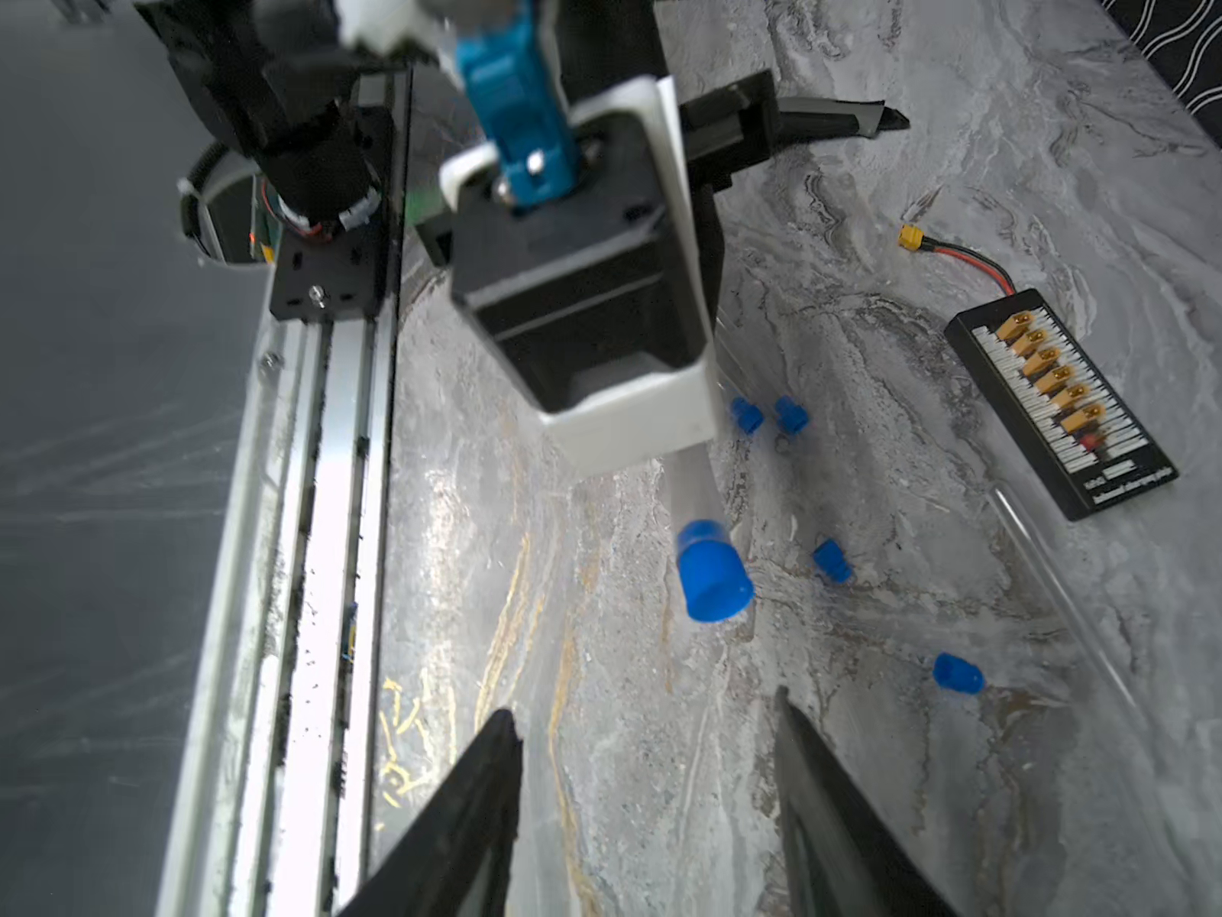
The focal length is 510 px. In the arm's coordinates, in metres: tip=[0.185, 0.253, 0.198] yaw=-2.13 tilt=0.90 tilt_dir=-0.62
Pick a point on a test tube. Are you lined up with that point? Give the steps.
Test tube: at (709, 565)
Spot straight below the gripper: (630, 720)
Error right in the picture ≈ 0.013 m
Error up in the picture ≈ 0.033 m
Picture right, in the arm's axes = (cos(yaw), sin(yaw)) = (cos(-2.13), sin(-2.13)) = (-0.531, -0.848)
Picture up, in the arm's axes = (-sin(yaw), cos(yaw)) = (0.848, -0.531)
Move = error right * picture right + error up * picture up = 0.013 * (-0.531, -0.848) + 0.033 * (0.848, -0.531) = (0.021, -0.029) m
New position = tip + move = (0.185, 0.253) + (0.021, -0.029) = (0.206, 0.224) m
Distance to move = sqrt(0.021^2 + (-0.029)^2) = 0.036 m
Lined up (within 0.02 m)? 0.036 >= 0.02, so no
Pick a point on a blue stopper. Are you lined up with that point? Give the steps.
Blue stopper: at (959, 676)
Spot straight below the gripper: (630, 720)
Error right in the picture ≈ 0.175 m
Error up in the picture ≈ 0.020 m
Picture right, in the arm's axes = (cos(yaw), sin(yaw)) = (cos(-2.13), sin(-2.13)) = (-0.531, -0.848)
Picture up, in the arm's axes = (-sin(yaw), cos(yaw)) = (0.848, -0.531)
Move = error right * picture right + error up * picture up = 0.175 * (-0.531, -0.848) + 0.020 * (0.848, -0.531) = (-0.076, -0.159) m
New position = tip + move = (0.185, 0.253) + (-0.076, -0.159) = (0.109, 0.094) m
Distance to move = sqrt((-0.076)^2 + (-0.159)^2) = 0.176 m
Lined up (within 0.02 m)? 0.176 >= 0.02, so no
